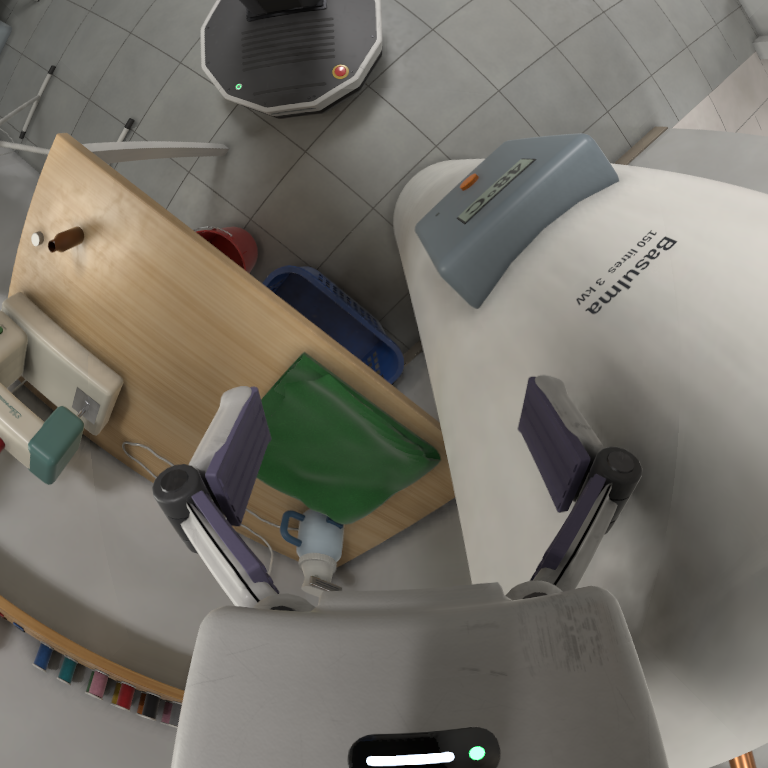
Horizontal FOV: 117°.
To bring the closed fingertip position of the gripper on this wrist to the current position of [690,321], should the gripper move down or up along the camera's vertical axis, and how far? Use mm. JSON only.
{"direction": "up", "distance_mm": 33}

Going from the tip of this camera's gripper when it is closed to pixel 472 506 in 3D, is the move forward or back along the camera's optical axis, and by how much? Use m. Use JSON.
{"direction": "forward", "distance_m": 0.099}

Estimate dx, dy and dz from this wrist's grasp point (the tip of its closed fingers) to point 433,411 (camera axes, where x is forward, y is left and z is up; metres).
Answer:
(1.047, -0.153, -0.078)

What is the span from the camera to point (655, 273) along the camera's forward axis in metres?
0.141

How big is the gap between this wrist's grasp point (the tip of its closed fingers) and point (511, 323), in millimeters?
134

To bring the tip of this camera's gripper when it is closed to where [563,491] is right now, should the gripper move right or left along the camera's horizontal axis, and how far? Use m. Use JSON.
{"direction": "right", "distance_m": 0.050}

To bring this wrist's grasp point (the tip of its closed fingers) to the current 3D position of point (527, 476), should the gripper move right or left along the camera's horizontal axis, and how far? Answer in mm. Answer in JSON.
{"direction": "right", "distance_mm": 66}

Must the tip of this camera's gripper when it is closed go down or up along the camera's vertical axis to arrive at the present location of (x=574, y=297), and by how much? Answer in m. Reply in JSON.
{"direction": "up", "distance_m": 0.056}

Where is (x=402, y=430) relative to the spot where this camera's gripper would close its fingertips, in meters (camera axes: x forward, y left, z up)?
(0.565, -0.031, -0.078)

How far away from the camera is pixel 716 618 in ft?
0.202

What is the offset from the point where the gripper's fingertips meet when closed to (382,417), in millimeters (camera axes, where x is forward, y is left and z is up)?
(542, 7, -52)

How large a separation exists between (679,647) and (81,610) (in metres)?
0.892

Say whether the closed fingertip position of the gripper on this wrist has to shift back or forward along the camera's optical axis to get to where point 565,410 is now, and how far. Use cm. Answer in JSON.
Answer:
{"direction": "back", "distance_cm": 2.6}

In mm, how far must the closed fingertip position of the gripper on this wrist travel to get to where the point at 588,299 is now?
121

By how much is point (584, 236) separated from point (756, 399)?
0.161m

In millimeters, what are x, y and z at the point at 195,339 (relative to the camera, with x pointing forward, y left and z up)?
(609, 335, 79)

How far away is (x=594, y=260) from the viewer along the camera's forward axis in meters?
0.183

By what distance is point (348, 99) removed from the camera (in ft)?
3.439

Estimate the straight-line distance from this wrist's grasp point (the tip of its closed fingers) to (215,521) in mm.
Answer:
76

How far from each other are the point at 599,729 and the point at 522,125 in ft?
5.022
